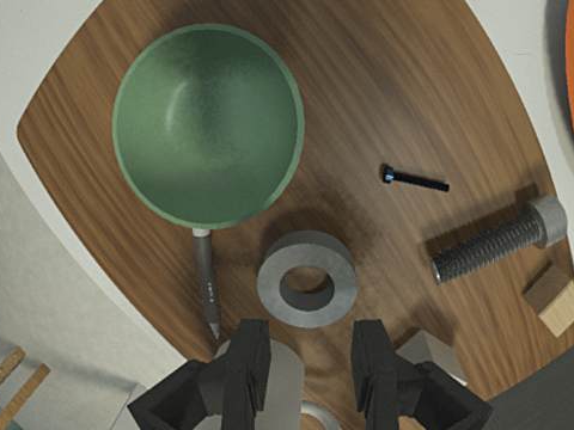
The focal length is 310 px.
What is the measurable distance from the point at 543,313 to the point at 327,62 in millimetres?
211

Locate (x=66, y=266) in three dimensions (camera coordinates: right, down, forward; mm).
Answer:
(-898, 208, 1051)

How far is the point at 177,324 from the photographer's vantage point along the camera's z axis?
22.2cm

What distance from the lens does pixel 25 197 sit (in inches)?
38.34

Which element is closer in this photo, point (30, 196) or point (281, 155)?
point (281, 155)

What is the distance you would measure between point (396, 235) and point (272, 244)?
0.245 ft

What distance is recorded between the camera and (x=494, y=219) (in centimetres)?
16.6

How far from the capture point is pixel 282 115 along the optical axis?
0.149m

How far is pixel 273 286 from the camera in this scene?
17.7 cm

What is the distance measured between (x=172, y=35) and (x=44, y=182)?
6.49 inches

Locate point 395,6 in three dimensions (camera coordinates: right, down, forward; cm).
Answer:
(5.6, -11.2, 13.5)

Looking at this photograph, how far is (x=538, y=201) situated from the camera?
0.142m

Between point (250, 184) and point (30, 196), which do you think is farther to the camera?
point (30, 196)

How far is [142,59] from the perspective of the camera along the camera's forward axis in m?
0.132

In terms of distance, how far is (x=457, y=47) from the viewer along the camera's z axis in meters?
0.137

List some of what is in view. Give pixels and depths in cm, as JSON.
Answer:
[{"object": "pen", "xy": [207, 277], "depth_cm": 19.1}, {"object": "block", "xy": [555, 300], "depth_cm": 15.1}, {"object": "bolt", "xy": [411, 179], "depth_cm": 15.9}, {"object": "bowl", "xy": [208, 126], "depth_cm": 16.6}]

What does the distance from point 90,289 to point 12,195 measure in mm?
543
